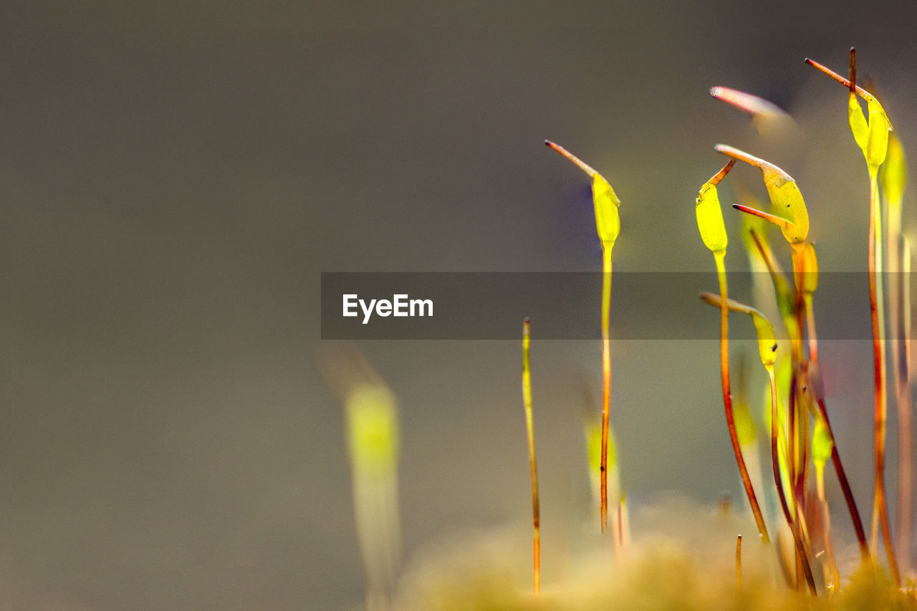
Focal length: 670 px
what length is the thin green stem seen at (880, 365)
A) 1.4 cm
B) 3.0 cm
A
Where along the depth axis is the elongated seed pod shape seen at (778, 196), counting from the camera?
2.1 cm.
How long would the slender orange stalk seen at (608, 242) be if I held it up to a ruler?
1.3 cm.
